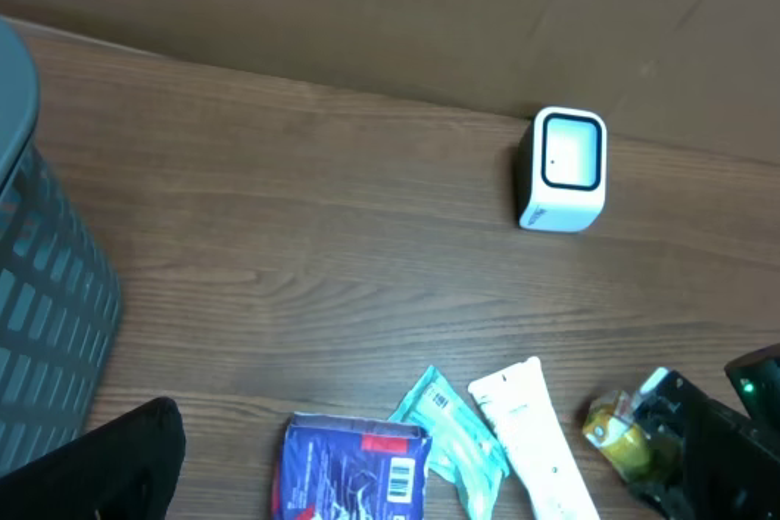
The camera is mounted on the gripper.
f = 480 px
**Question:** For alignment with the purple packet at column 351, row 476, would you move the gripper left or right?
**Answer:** Left.

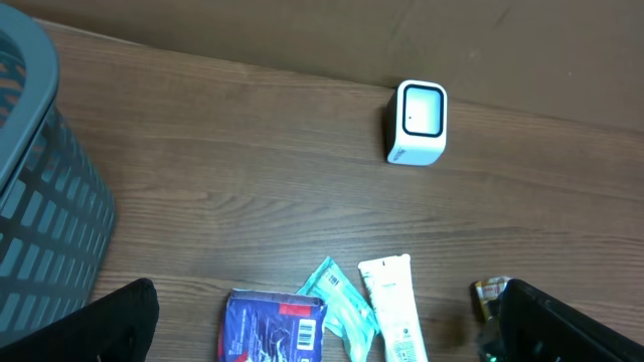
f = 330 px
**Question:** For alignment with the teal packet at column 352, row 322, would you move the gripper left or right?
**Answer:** Right.

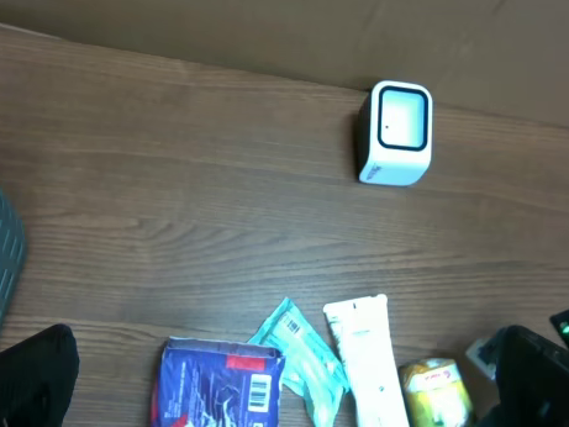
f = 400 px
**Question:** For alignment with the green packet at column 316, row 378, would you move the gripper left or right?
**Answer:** Right.

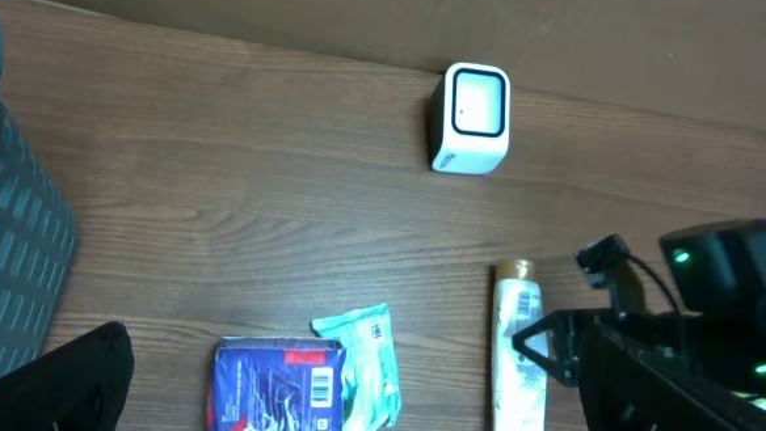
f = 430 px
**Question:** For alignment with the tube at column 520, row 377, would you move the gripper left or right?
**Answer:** Right.

